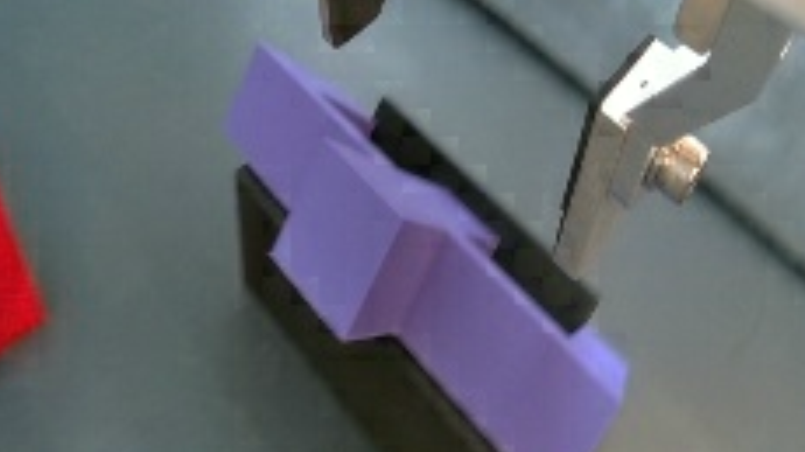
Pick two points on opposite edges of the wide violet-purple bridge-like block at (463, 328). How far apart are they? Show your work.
True size ≈ 15.2 cm
Edge pixels: (231, 115), (592, 446)
Apparent size = sqrt((592 - 231)^2 + (446 - 115)^2) = 490 px
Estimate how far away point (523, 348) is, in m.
0.161
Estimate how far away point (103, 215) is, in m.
0.241
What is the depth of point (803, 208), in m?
0.309
